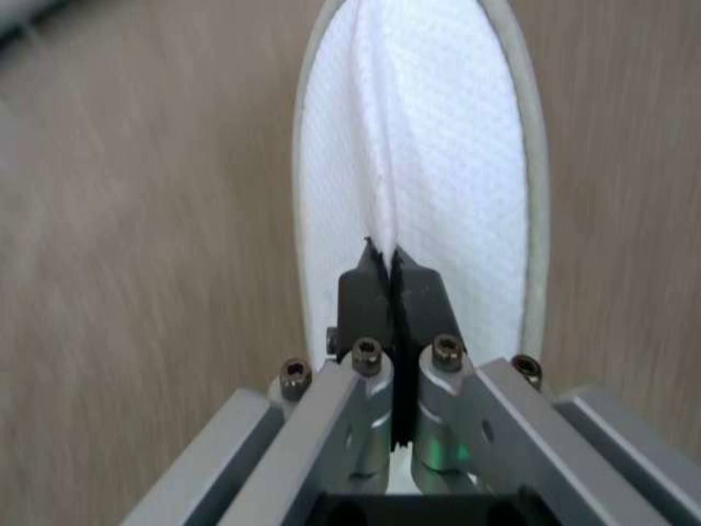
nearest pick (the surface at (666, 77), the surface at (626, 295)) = surface at (626, 295)
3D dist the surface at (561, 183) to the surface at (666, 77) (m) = 0.095
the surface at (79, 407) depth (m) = 0.308
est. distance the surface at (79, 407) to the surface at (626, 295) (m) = 0.422
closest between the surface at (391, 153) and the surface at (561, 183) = surface at (391, 153)
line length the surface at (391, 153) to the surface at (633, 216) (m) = 0.181
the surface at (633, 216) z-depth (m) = 0.225
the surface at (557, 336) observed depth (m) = 0.214
